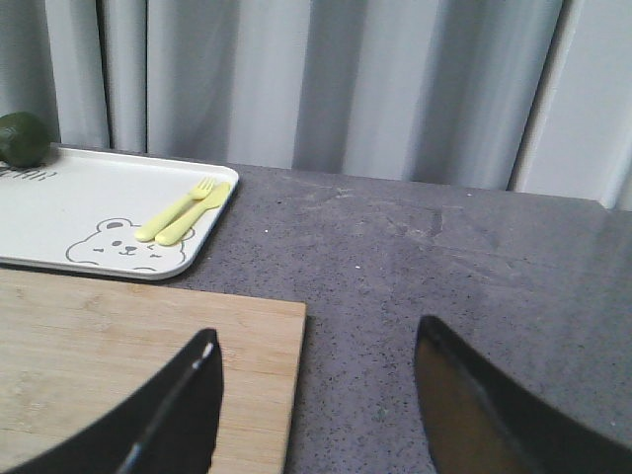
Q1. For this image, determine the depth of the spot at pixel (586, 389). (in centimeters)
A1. About 38.1 centimeters

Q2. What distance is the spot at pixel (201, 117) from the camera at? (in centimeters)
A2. About 74.2 centimeters

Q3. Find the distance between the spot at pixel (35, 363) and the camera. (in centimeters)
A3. About 33.5 centimeters

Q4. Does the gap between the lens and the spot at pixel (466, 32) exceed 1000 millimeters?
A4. No

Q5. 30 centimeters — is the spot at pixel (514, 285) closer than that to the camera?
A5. No

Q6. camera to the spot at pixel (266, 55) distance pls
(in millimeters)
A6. About 678 millimeters

